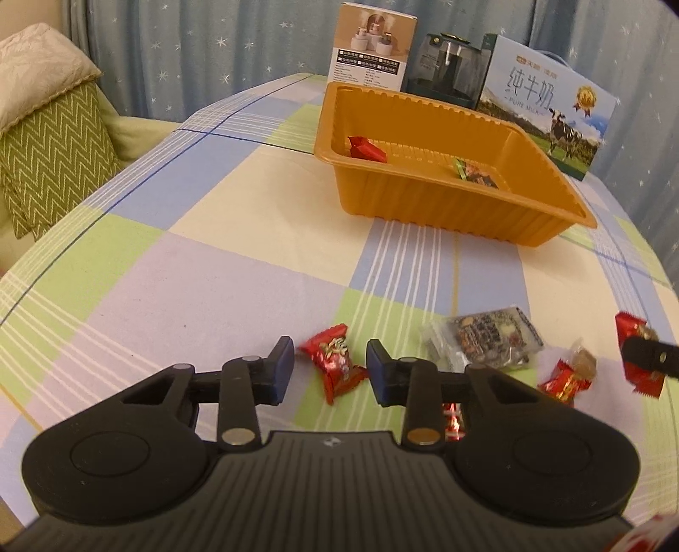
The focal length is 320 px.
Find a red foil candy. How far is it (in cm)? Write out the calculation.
Position in the image: (329, 351)
Endpoints: (320, 332), (350, 390)
Apparent span = √((350 − 320)² + (390 − 332)²) = 65 px
True span ≈ 3.6 cm
Depth = focal length × true span / apparent span = 320 × 3.6 / 65 = 17.7 cm
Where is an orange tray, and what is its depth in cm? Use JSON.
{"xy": [418, 187], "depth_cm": 22.7}
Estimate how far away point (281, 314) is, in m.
0.191
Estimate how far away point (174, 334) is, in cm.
16.9
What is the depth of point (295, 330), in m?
0.185
